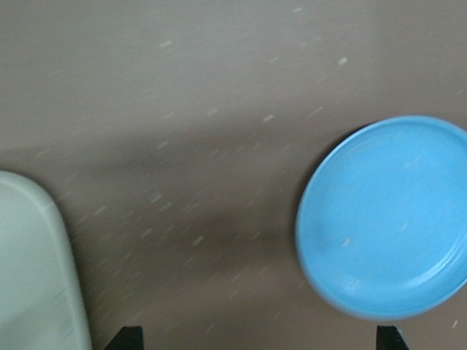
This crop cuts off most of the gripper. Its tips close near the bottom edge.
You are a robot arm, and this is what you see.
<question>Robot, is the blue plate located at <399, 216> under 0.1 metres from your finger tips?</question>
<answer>No.</answer>
